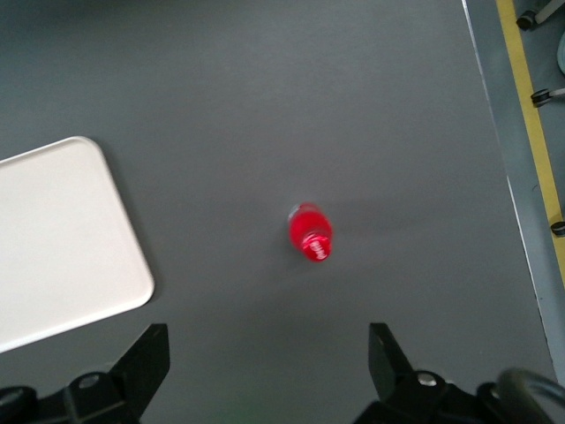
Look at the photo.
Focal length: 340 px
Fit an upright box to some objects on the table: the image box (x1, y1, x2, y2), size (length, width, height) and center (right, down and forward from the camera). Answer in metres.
red bottle: [289, 203, 333, 261]; [0.043, 0.042, 0.188]; [0.030, 0.014, 0.422] m

